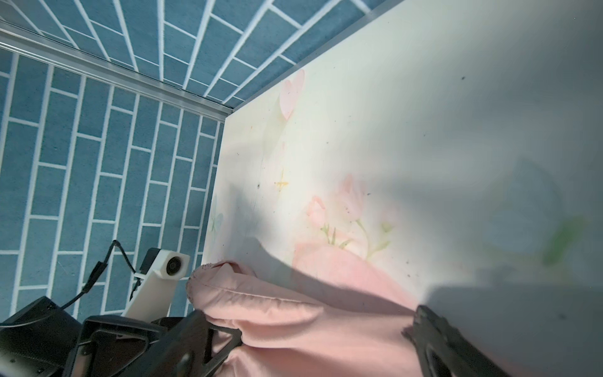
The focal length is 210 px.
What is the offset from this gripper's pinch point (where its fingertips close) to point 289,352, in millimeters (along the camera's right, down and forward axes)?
(-11, 57, 60)

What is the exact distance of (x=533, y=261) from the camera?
0.242 feet

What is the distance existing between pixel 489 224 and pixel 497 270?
16 millimetres

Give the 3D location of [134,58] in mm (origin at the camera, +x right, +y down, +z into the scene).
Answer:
(-281, -210, 348)

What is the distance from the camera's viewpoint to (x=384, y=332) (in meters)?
0.107

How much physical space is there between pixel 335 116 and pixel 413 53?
66mm

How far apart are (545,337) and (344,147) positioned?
12.9 cm

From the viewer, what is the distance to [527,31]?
8.5cm

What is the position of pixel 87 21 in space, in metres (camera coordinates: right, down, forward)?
(-0.282, -0.209, 0.275)

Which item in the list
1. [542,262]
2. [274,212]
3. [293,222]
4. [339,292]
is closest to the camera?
[542,262]

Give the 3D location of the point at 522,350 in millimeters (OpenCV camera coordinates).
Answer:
(74, 50, 73)

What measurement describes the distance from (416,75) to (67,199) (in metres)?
0.581

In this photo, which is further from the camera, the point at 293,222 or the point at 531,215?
the point at 293,222

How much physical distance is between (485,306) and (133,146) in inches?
22.49

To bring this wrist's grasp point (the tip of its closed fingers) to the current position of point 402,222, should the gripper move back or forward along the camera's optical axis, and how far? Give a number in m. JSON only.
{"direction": "forward", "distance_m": 0.020}

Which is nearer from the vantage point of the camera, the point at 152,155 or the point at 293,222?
the point at 293,222

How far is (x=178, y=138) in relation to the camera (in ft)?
1.574

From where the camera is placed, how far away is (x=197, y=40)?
26.6cm

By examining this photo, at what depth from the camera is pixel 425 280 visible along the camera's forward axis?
101 millimetres

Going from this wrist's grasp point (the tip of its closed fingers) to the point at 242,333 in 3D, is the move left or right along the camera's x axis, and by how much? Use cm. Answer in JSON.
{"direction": "left", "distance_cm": 5.5}

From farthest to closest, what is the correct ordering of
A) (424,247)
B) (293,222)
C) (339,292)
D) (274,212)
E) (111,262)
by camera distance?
(111,262), (274,212), (293,222), (339,292), (424,247)

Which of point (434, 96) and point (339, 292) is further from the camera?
point (339, 292)

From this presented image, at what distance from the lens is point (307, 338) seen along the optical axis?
14.1cm

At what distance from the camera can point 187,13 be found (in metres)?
0.223

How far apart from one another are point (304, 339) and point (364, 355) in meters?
0.044

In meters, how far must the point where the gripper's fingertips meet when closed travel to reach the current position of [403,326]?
0.049

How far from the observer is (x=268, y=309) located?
16.9 centimetres
